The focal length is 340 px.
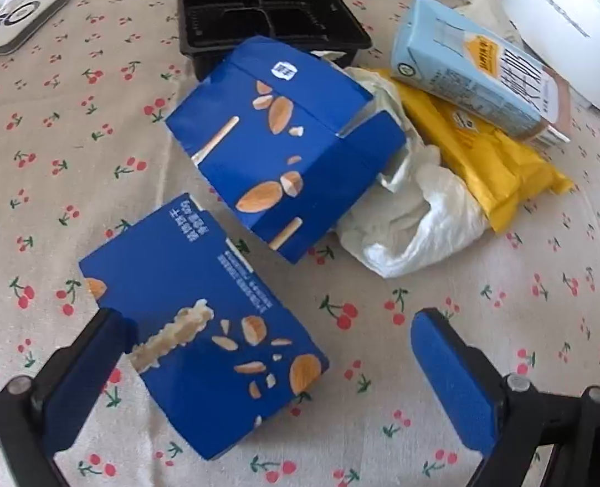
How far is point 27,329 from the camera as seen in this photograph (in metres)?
0.12

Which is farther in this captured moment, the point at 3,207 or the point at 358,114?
the point at 3,207

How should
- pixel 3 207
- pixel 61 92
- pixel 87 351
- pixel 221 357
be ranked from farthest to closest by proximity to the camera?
pixel 61 92
pixel 3 207
pixel 221 357
pixel 87 351

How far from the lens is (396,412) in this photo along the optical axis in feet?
0.45

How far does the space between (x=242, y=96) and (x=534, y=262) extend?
181 millimetres

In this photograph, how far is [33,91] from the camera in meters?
0.17

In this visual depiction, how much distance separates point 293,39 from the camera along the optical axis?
0.21m

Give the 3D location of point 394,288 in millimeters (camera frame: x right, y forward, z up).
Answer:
(45, 157, -22)

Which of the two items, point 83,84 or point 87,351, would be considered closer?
point 87,351

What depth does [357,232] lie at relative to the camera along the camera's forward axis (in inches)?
5.79

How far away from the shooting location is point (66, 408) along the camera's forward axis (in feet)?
0.20

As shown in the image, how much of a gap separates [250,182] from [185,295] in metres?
0.05

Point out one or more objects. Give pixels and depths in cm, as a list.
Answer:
- cherry cloth [20,155]: 15.1 cm
- blue box [204,333]: 11.4 cm
- white bag [414,222]: 14.0 cm
- yellow packet [492,155]: 15.7 cm
- carton [475,84]: 15.2 cm

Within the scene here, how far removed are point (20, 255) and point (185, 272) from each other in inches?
3.99

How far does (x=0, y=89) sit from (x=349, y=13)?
0.27 metres

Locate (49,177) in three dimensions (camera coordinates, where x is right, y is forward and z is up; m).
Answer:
(-0.139, 0.150, 0.035)

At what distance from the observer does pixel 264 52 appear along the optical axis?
0.14m

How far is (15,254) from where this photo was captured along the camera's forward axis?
13.2 centimetres
